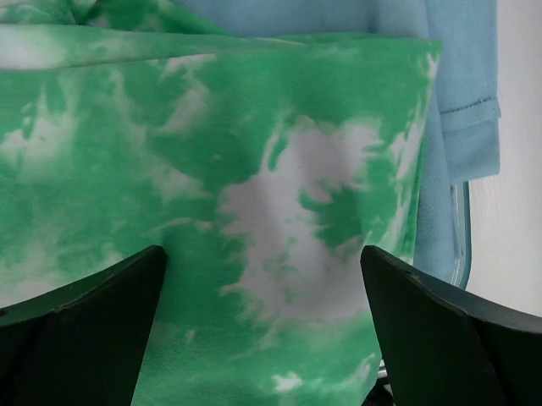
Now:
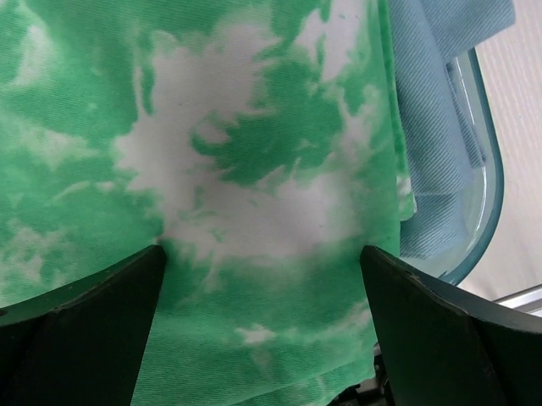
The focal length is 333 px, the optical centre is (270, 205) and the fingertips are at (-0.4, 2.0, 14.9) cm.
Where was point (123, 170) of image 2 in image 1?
[225, 214]
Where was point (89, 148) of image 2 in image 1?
[202, 190]
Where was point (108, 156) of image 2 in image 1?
[216, 199]
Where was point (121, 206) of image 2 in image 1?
[209, 247]
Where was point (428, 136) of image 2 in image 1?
[431, 232]
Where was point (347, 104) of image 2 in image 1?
[401, 198]
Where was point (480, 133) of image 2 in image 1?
[461, 237]
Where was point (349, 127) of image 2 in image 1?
[398, 214]
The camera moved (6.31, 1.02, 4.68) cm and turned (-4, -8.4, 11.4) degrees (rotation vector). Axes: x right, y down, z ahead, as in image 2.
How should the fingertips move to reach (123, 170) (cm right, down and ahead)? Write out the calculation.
In image 1: (225, 214)
Lens distortion: small
Corrected for the turn = (225, 214) rotated by (4, 8.4, -11.4) degrees = (274, 195)
Disparity in x = 274 - 123 = 151 px
Pixels from centre = 274 - 270 = 4 px
Depth = (focal length · move right - pixels from centre · move ahead) / disparity = (333 · 6.31 - 4 · 4.68) / 151 = (2101.23 - 18.72) / 151 = 2082.51 / 151 = 13.8 cm
Right of the camera = (x - centre x) · depth / focal length = (123 - 270) · 13.8 / 333 = -6.1 cm
Down from the camera = (y - centre y) · depth / focal length = (170 - 205) · 13.8 / 333 = -1.5 cm
From the fingertips = (right, down, depth) - fingertips = (-6.1, -1.5, 13.8) - (-0.4, 2.0, 14.9) = (-5.7, -3.5, -1.1) cm
Between the fingers? no
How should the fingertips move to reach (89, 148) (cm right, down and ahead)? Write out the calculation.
In image 1: (202, 190)
Lens distortion: small
Corrected for the turn = (202, 190) rotated by (4, 8.4, -11.4) degrees = (247, 176)
Disparity in x = 247 - 89 = 158 px
Pixels from centre = 247 - 270 = -23 px
Depth = (focal length · move right - pixels from centre · move ahead) / disparity = (333 · 6.31 - (-23) · 4.68) / 158 = (2101.23 - (-107.64)) / 158 = 2208.87 / 158 = 14.0 cm
Right of the camera = (x - centre x) · depth / focal length = (89 - 270) · 14.0 / 333 = -7.6 cm
Down from the camera = (y - centre y) · depth / focal length = (148 - 205) · 14.0 / 333 = -2.4 cm
From the fingertips = (right, down, depth) - fingertips = (-7.6, -2.4, 14.0) - (-0.4, 2.0, 14.9) = (-7.2, -4.4, -0.9) cm
Between the fingers? no
